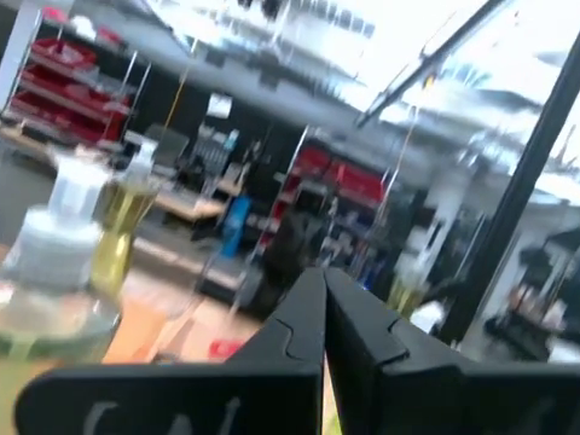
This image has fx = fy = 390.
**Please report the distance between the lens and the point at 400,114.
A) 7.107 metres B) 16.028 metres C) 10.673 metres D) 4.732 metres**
D)

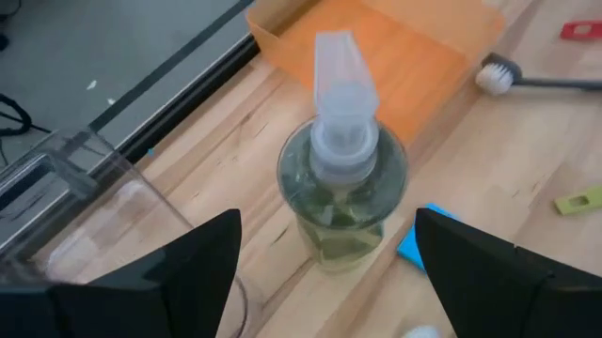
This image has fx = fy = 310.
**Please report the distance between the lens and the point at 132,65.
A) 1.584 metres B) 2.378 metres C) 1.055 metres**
A)

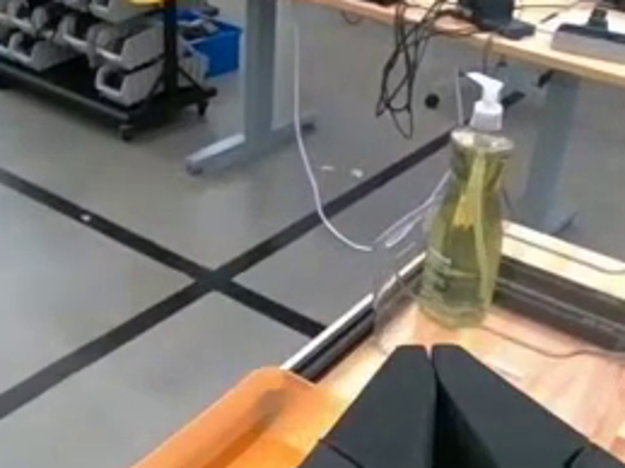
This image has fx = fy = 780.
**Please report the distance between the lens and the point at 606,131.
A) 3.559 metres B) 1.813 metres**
A)

